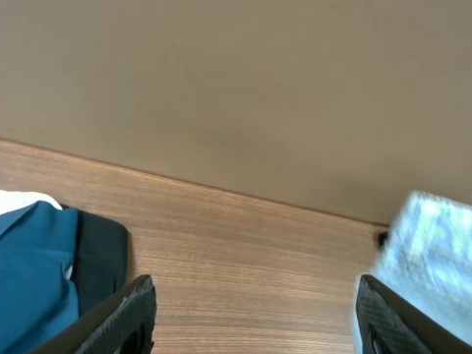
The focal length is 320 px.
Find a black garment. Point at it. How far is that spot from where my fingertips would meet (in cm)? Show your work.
Where the fingertips would meet: at (256, 290), depth ≈ 9.5 cm
Black garment: at (99, 266), depth ≈ 41.3 cm
Ahead = object depth − fingertip depth = 41.3 − 9.5 = 31.8 cm
Right of the fingertips ≈ -20.7 cm
Down from the fingertips ≈ 8.2 cm
Total distance = √(ahead² + right² + down²) = √(31.8² + (-20.7)² + 8.2²) = 38.8 cm
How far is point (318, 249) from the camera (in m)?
0.601
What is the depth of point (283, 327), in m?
0.490
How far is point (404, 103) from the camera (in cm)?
41.1
